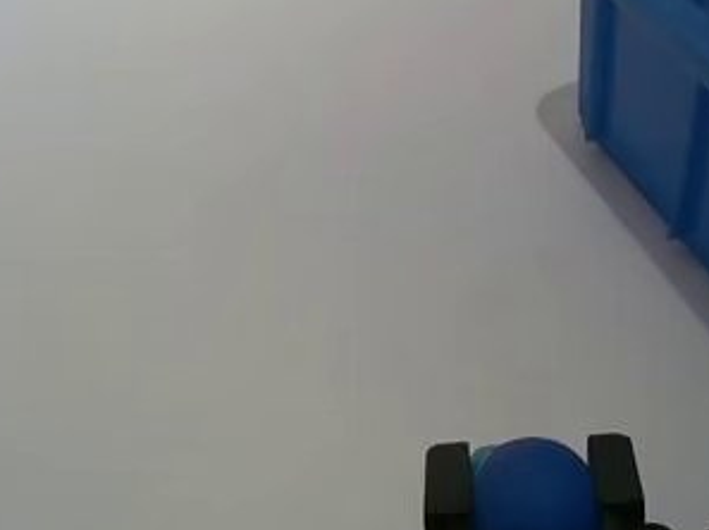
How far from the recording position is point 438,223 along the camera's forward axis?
265mm

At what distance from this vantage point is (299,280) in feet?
0.826

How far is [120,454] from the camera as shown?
21.9 centimetres

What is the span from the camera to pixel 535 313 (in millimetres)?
242

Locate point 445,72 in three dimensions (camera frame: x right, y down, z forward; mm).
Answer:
(30, -64, 308)

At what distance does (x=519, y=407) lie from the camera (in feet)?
0.737

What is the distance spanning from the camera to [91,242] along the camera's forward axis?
26.2 cm

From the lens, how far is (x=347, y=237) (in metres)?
0.263

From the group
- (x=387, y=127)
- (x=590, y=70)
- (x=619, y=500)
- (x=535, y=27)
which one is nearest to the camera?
(x=619, y=500)

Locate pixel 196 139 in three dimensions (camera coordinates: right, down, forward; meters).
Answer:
(-0.047, -0.038, 0.289)

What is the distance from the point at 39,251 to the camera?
10.24 inches

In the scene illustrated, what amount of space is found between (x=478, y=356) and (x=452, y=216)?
4.8 cm

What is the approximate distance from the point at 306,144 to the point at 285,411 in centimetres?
9.4

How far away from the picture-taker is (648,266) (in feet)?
0.818

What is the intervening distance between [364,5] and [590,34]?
0.371ft

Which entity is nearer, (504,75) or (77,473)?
(77,473)

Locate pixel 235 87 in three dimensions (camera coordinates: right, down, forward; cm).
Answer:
(-3.8, -5.8, 30.6)

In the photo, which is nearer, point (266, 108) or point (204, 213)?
point (204, 213)

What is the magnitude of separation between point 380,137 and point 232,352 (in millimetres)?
88

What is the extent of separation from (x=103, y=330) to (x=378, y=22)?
14.9 centimetres

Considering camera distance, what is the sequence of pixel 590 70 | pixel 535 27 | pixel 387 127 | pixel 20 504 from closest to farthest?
1. pixel 20 504
2. pixel 590 70
3. pixel 387 127
4. pixel 535 27

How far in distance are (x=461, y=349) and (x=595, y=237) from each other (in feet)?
0.176

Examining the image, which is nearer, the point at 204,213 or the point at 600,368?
the point at 600,368
